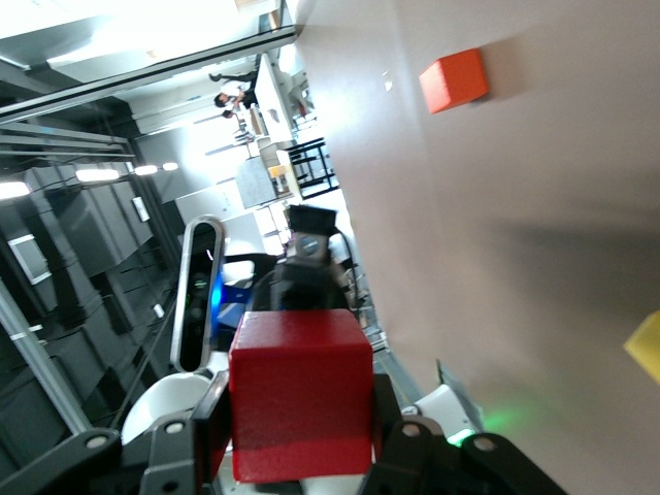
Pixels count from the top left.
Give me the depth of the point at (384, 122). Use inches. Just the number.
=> 30.0
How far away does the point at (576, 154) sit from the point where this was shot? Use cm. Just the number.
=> 34.2
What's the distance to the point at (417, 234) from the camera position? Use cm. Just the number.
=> 80.0
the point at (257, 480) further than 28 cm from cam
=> No
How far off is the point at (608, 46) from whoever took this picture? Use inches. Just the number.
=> 11.1
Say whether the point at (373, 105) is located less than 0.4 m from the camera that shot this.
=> No
